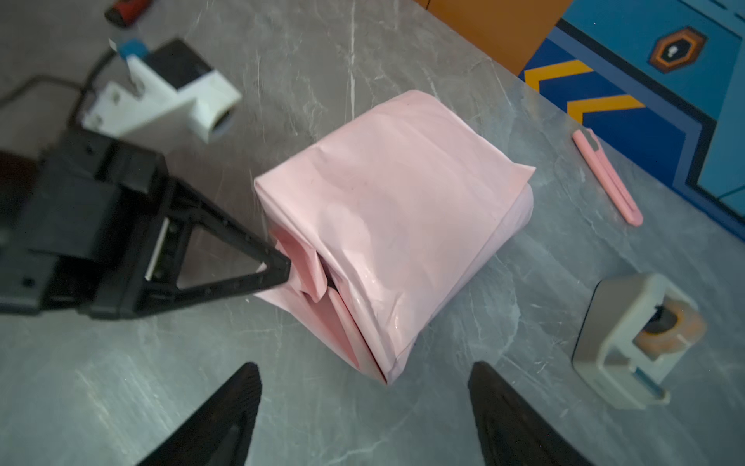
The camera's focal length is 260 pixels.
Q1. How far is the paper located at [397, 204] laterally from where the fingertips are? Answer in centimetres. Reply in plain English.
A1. In the left-right direction, the paper located at [397, 204] is displaced from the claw by 2.7 cm right.

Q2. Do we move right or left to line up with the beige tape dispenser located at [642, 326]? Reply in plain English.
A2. In the photo, the beige tape dispenser located at [642, 326] is found to the right of the gripper.

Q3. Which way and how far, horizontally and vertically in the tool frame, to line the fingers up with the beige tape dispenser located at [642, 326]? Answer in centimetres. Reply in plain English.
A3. Aligning the claw with the beige tape dispenser located at [642, 326] in the tool frame takes 25.2 cm right and 9.4 cm down.

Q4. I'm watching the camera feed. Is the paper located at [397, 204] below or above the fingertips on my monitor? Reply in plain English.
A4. In the photo, the paper located at [397, 204] is above the fingertips.

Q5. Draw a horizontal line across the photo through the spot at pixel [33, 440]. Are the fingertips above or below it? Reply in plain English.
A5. In the photo, the fingertips are above the spot at pixel [33, 440].

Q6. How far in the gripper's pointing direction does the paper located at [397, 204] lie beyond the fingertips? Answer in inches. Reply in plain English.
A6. Counting only the direction the gripper points, the paper located at [397, 204] is ahead of the jaw tips by 4.6 in.

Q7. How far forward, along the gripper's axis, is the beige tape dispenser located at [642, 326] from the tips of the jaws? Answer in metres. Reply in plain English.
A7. The forward offset of the beige tape dispenser located at [642, 326] from the gripper's fingertips along the approach axis is 0.107 m.

